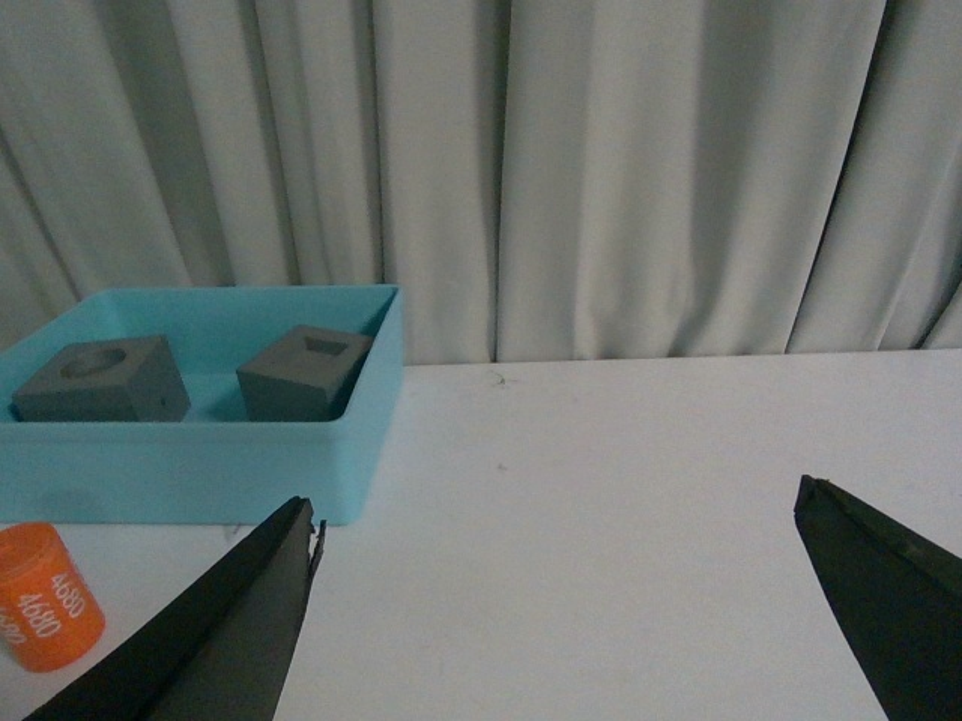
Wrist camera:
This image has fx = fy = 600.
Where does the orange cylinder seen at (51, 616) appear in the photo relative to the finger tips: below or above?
In the photo, the orange cylinder seen at (51, 616) is below the finger tips.

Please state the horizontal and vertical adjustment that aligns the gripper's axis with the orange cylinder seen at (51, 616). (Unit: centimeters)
Move the gripper 26.3 cm to the left and 23.3 cm down.

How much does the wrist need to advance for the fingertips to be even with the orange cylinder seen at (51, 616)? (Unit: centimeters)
15.3 cm more.

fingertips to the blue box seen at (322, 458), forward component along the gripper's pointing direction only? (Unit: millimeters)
About 252 mm, forward only.

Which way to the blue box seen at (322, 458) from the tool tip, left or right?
Going by the photo, left.

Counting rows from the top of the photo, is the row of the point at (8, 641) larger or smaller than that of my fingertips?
The row number is larger for the point at (8, 641).

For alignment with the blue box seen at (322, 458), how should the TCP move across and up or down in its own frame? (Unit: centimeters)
In the end effector's frame, pointing the fingers straight at the blue box seen at (322, 458) calls for a shift of 11.9 cm to the left and 19.3 cm down.

